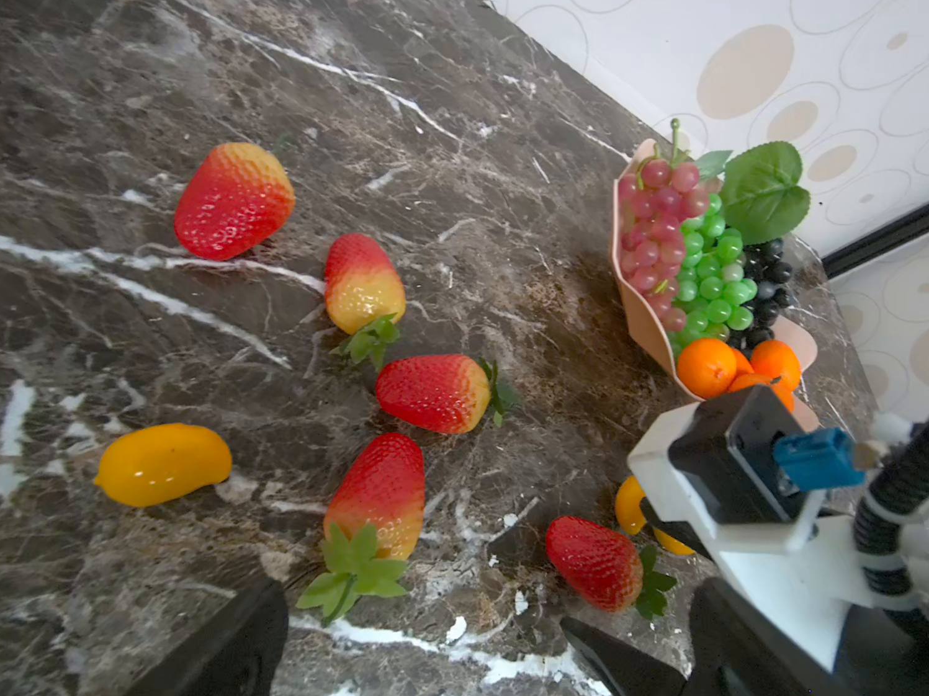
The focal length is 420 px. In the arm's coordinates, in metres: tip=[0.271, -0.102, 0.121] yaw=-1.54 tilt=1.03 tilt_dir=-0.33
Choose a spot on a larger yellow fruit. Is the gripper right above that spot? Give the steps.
Larger yellow fruit: pixel (159, 463)
Spot straight below the gripper: (360, 600)
Offset right in the picture ≈ -0.079 m
Offset up in the picture ≈ 0.042 m
Picture right, in the arm's axes = (cos(yaw), sin(yaw)) = (cos(-1.54), sin(-1.54)) = (0.031, -1.000)
Picture up, in the arm's axes = (-sin(yaw), cos(yaw)) = (1.000, 0.031)
Move = offset right × picture right + offset up × picture up = -0.079 × (0.031, -1.000) + 0.042 × (1.000, 0.031) = (0.040, 0.080) m
Goal = tip + move = (0.271, -0.102) + (0.040, 0.080) = (0.311, -0.022) m
Distance to move = √(0.040² + 0.080²) = 0.089 m
Lined up (within 0.02 m)? 0.089 ≥ 0.02, so no
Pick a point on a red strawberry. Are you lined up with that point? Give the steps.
Red strawberry: pixel (237, 199)
Spot straight below the gripper: (360, 600)
Offset right in the picture ≈ -0.080 m
Offset up in the picture ≈ 0.156 m
Picture right, in the arm's axes = (cos(yaw), sin(yaw)) = (cos(-1.54), sin(-1.54)) = (0.031, -1.000)
Picture up, in the arm's axes = (-sin(yaw), cos(yaw)) = (1.000, 0.031)
Move = offset right × picture right + offset up × picture up = -0.080 × (0.031, -1.000) + 0.156 × (1.000, 0.031) = (0.154, 0.085) m
Goal = tip + move = (0.271, -0.102) + (0.154, 0.085) = (0.425, -0.017) m
Distance to move = √(0.154² + 0.085²) = 0.176 m
Lined up (within 0.02 m)? 0.176 ≥ 0.02, so no
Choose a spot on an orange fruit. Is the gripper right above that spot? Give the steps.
Orange fruit: pixel (709, 359)
Spot straight below the gripper: (360, 600)
Offset right in the picture ≈ 0.235 m
Offset up in the picture ≈ 0.147 m
Picture right, in the arm's axes = (cos(yaw), sin(yaw)) = (cos(-1.54), sin(-1.54)) = (0.031, -1.000)
Picture up, in the arm's axes = (-sin(yaw), cos(yaw)) = (1.000, 0.031)
Move = offset right × picture right + offset up × picture up = 0.235 × (0.031, -1.000) + 0.147 × (1.000, 0.031) = (0.154, -0.230) m
Goal = tip + move = (0.271, -0.102) + (0.154, -0.230) = (0.425, -0.332) m
Distance to move = √(0.154² + (-0.230)²) = 0.277 m
Lined up (within 0.02 m)? 0.277 ≥ 0.02, so no
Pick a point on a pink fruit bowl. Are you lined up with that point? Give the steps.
Pink fruit bowl: pixel (647, 330)
Spot straight below the gripper: (360, 600)
Offset right in the picture ≈ 0.167 m
Offset up in the picture ≈ 0.150 m
Picture right, in the arm's axes = (cos(yaw), sin(yaw)) = (cos(-1.54), sin(-1.54)) = (0.031, -1.000)
Picture up, in the arm's axes = (-sin(yaw), cos(yaw)) = (1.000, 0.031)
Move = offset right × picture right + offset up × picture up = 0.167 × (0.031, -1.000) + 0.150 × (1.000, 0.031) = (0.155, -0.162) m
Goal = tip + move = (0.271, -0.102) + (0.155, -0.162) = (0.426, -0.264) m
Distance to move = √(0.155² + (-0.162)²) = 0.224 m
Lined up (within 0.02 m)? 0.224 ≥ 0.02, so no
